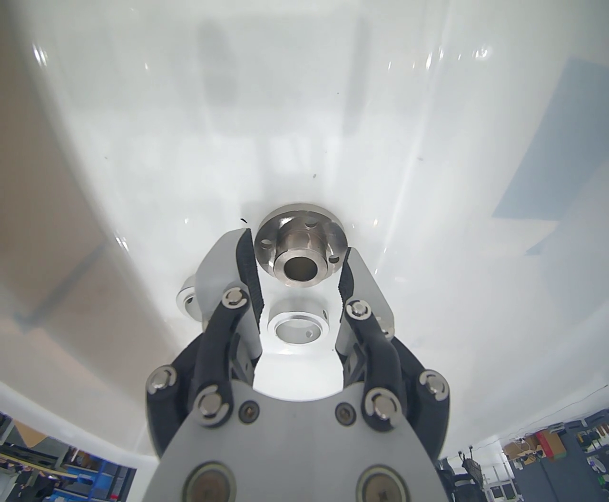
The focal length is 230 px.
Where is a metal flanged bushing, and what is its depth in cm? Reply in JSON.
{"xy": [301, 241], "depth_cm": 12.3}
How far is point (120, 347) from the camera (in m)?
0.159
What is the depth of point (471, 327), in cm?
20.5
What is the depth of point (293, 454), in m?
0.051
